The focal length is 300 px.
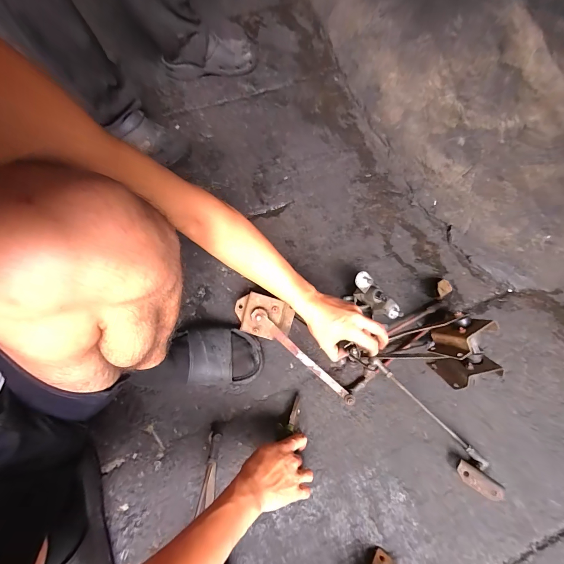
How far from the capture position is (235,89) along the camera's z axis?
0.91m

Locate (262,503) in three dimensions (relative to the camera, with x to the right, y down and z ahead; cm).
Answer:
(-2.6, 30.1, 40.2)

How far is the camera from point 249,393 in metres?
0.58

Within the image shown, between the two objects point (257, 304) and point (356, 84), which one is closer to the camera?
point (257, 304)

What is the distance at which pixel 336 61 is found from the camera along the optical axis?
0.96 meters

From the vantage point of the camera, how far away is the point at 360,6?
38.91 inches

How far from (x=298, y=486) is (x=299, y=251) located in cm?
45.7

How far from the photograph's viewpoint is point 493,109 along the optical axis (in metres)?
0.74

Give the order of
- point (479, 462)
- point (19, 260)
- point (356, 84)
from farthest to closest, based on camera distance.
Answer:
point (356, 84), point (479, 462), point (19, 260)

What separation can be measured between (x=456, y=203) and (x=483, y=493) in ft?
1.95

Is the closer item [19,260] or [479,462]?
[19,260]

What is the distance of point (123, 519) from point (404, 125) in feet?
3.54

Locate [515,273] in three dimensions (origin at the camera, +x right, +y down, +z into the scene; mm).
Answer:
(522, -19, 662)

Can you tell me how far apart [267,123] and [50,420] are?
82.8 cm

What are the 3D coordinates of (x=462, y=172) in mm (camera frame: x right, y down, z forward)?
(447, -271, 728)

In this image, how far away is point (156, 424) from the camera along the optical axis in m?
0.56

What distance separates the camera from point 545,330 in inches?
24.49

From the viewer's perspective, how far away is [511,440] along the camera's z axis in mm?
547

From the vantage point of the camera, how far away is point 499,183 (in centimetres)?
70.6

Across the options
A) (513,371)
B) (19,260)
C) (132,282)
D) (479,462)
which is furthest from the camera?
(513,371)

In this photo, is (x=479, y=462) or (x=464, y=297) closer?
(x=479, y=462)

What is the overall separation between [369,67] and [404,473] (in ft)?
3.46

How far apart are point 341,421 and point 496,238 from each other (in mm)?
542
